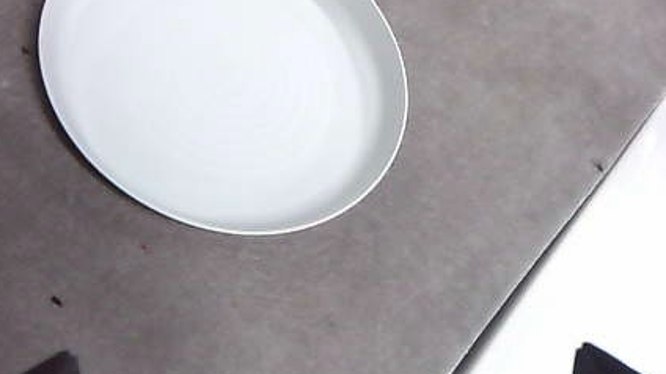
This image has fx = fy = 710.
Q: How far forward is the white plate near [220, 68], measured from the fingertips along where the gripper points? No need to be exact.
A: Roughly 10 inches.
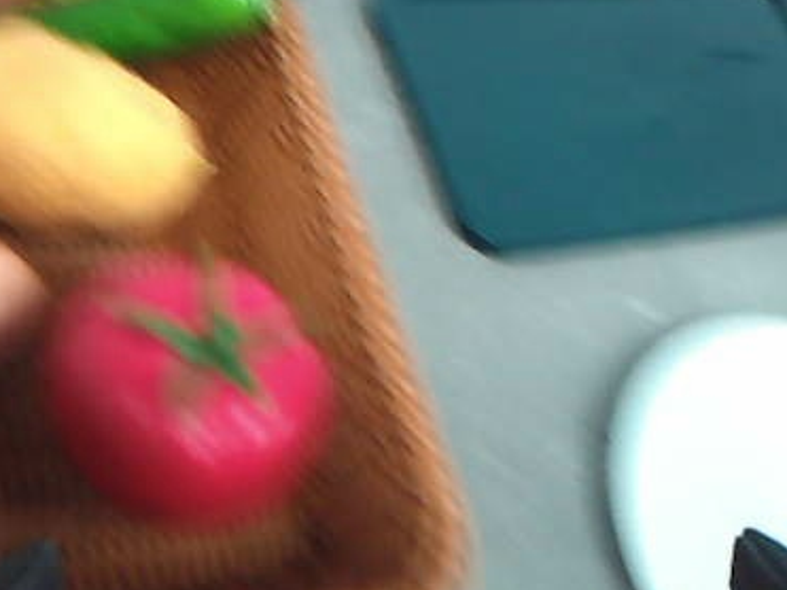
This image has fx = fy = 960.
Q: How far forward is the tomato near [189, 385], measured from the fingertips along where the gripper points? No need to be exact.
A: Roughly 6 inches.
